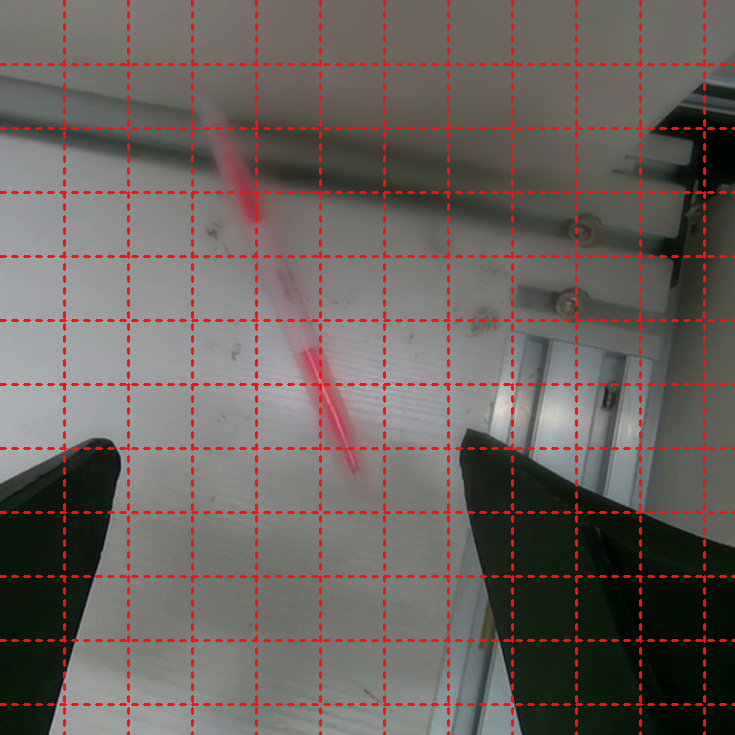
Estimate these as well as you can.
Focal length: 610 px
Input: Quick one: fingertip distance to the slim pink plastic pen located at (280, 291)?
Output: 3.3 inches.
